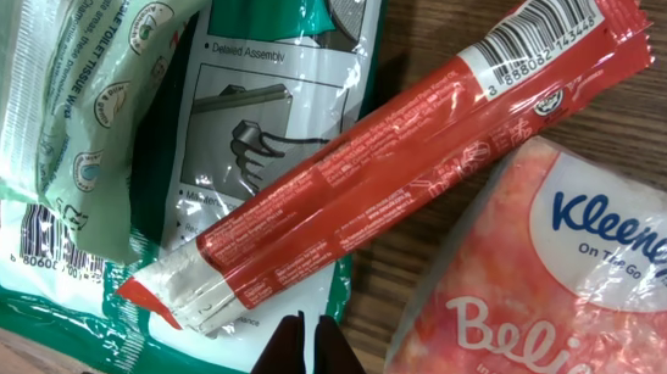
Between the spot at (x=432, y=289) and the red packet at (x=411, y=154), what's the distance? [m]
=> 0.033 m
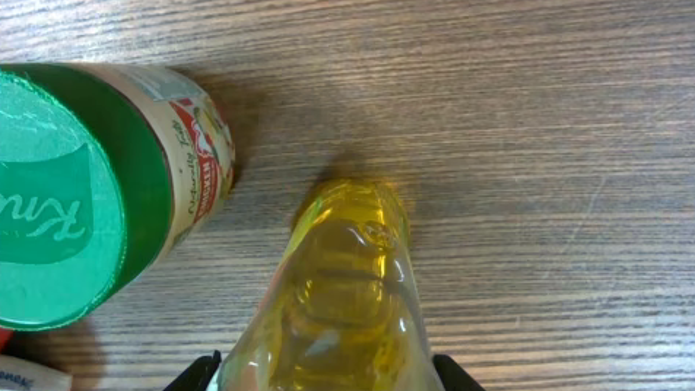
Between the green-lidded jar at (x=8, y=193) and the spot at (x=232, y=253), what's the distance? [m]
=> 0.099 m
